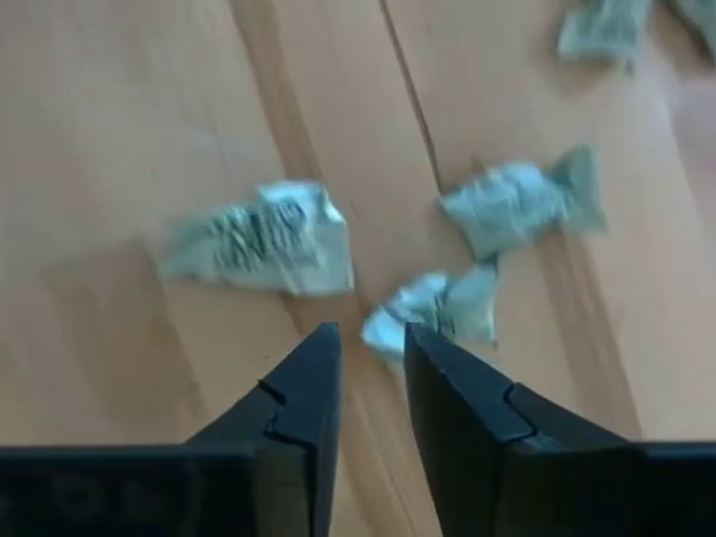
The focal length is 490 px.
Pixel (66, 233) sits 5 in from the camera.
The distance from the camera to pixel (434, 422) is 3 in.
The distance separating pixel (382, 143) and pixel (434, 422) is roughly 3 in.
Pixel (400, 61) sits 6 in from the camera.
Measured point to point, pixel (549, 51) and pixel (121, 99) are 5 in apart.
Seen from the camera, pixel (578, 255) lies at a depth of 6 in.
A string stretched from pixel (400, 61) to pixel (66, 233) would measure 4 in.
